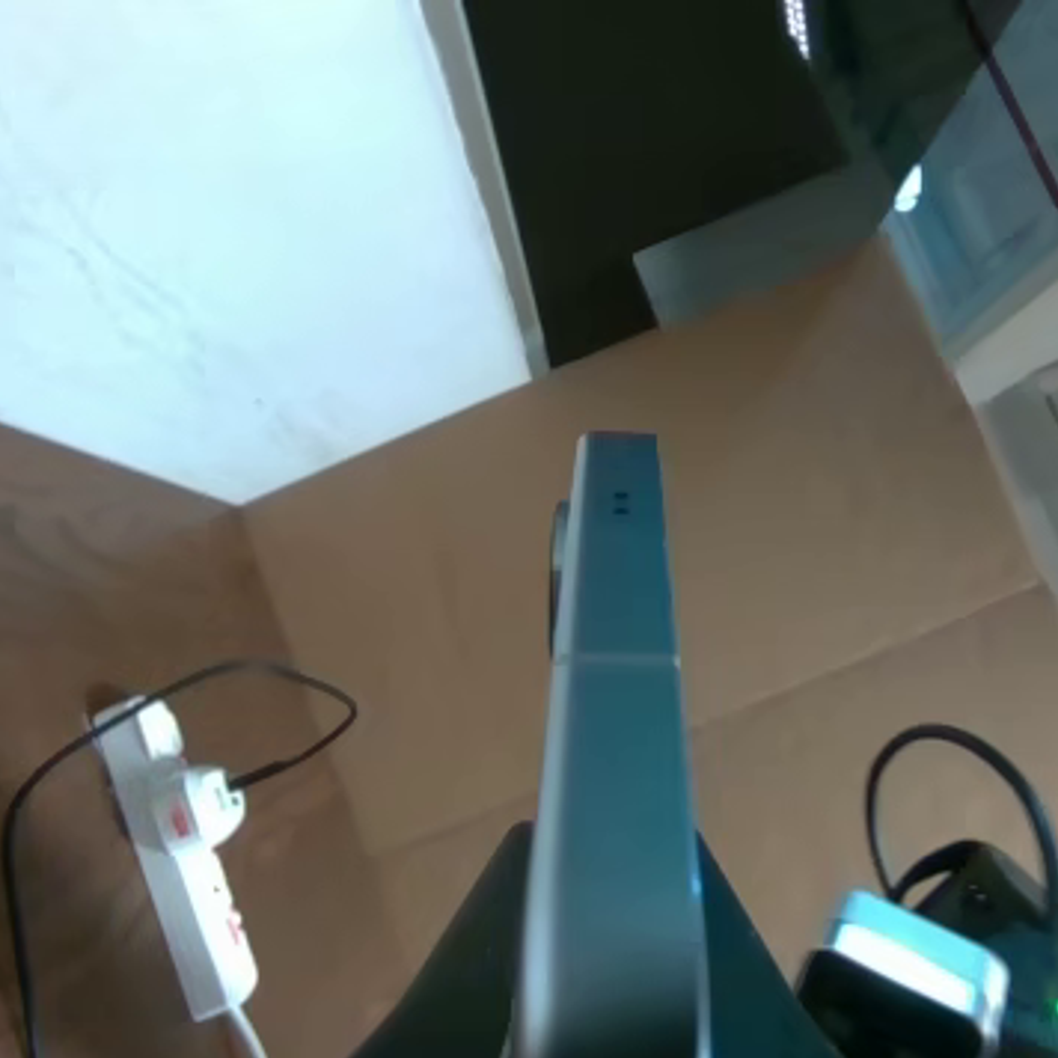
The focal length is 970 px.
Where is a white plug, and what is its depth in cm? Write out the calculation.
Position in the image: (179, 803)
Edge pixels: (147, 709), (247, 995)
Apparent span = √((247 − 147)² + (995 − 709)²) = 303 px
Actual span ≈ 19.7 cm
Depth = focal length × actual span ÷ apparent span = 970 × 19.7 ÷ 303 = 63.1 cm
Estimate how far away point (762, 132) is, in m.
0.749
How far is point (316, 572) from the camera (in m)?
1.065
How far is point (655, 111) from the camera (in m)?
0.662
